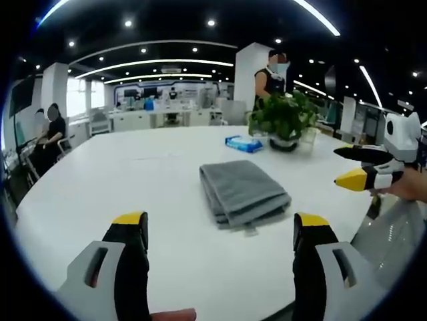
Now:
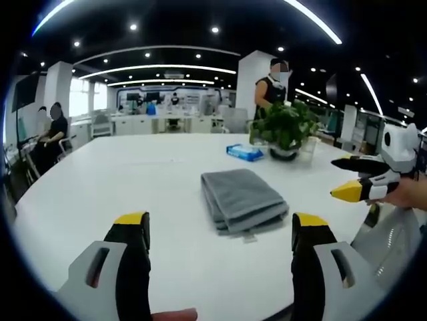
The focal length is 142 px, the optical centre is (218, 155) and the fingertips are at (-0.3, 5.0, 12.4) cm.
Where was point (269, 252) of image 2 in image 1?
[271, 246]
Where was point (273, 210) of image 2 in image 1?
[275, 201]
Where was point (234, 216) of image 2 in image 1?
[234, 209]
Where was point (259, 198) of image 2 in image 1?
[260, 189]
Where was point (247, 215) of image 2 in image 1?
[247, 207]
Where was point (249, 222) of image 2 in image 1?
[251, 214]
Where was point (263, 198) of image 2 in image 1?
[264, 189]
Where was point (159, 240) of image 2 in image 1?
[158, 236]
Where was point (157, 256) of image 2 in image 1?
[156, 253]
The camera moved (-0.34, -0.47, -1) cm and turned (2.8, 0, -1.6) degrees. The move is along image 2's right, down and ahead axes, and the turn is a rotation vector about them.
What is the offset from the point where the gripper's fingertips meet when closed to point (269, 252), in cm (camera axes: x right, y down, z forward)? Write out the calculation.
In image 1: (271, 246)
Lens distortion: too large to triangulate
Estimated depth ≈ 20.2 cm
Right of the camera ≈ 9.2 cm
Down from the camera ≈ 17.7 cm
From the fingertips = (right, down, depth) - fingertips = (9.2, 17.7, 20.2) - (-0.3, 5.0, 12.4) = (9.5, 12.7, 7.8) cm
If I closed now, would that point be between the fingertips? no
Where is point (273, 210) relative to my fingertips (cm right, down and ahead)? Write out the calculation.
In image 1: (275, 201)
Lens distortion: too large to triangulate
Estimated depth ≈ 26.7 cm
Right of the camera ≈ 11.6 cm
Down from the camera ≈ 11.5 cm
From the fingertips = (right, down, depth) - fingertips = (11.6, 11.5, 26.7) - (-0.3, 5.0, 12.4) = (11.9, 6.5, 14.3) cm
If I closed now, would that point be between the fingertips? no
